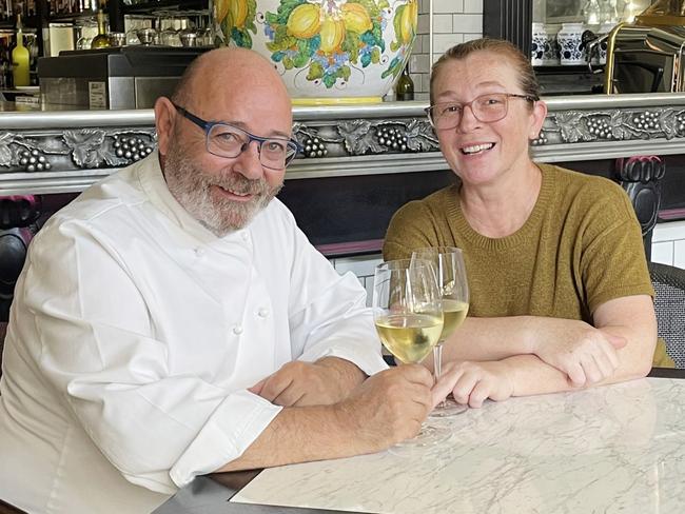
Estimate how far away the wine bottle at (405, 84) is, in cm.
392.4
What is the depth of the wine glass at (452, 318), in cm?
142.6
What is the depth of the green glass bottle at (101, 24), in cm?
610.4
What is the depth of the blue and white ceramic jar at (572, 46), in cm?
528.1
